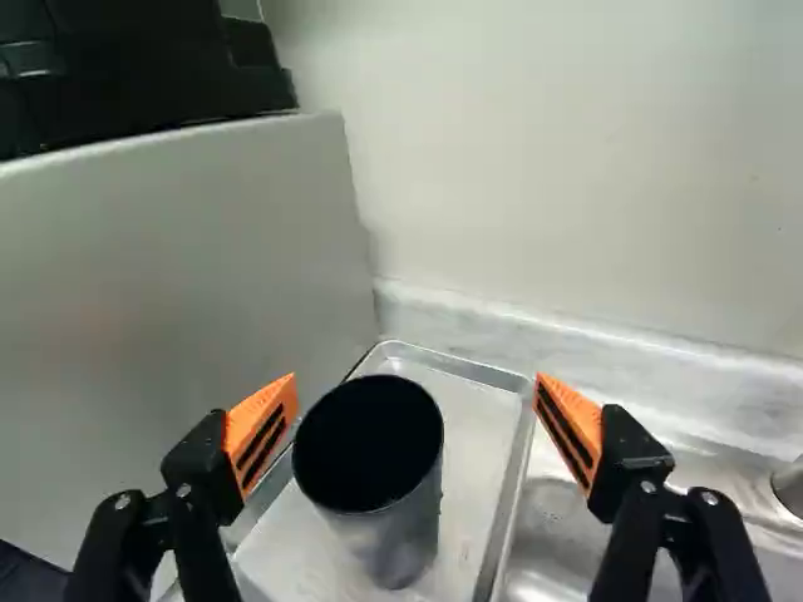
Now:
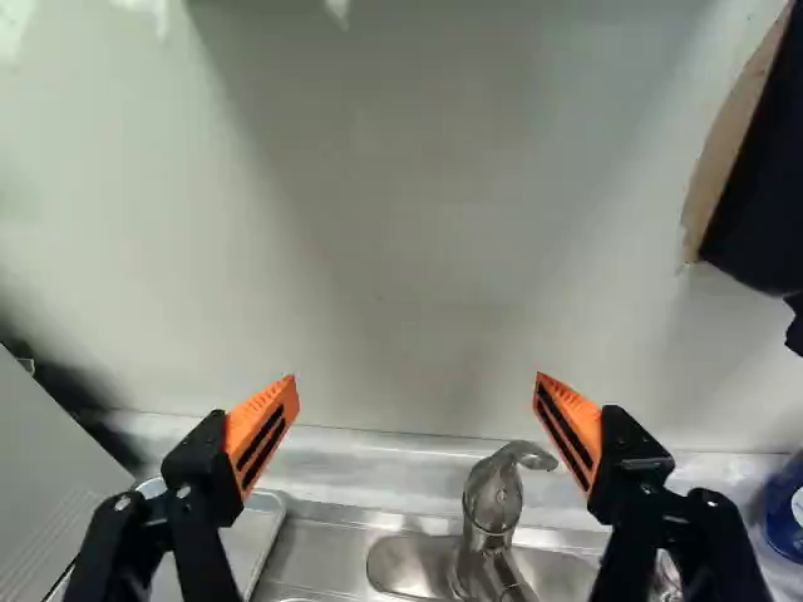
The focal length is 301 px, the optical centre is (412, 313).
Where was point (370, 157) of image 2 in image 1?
out of view
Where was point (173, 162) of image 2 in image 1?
out of view
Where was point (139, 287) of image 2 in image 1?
[482, 115]
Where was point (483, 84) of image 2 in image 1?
out of view
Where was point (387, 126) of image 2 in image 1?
out of view
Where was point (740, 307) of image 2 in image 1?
out of view
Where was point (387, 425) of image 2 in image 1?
[683, 324]
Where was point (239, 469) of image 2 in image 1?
on the gripper
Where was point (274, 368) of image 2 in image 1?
[581, 229]
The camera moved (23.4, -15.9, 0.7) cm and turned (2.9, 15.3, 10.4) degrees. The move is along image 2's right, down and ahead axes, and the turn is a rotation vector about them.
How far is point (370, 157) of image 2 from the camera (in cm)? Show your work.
Match in image 1: out of view, so can't triangulate
Estimated depth ≈ 21.2 cm
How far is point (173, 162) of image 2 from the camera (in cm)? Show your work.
Match in image 1: out of view, so can't triangulate
Estimated depth ≈ 23.1 cm
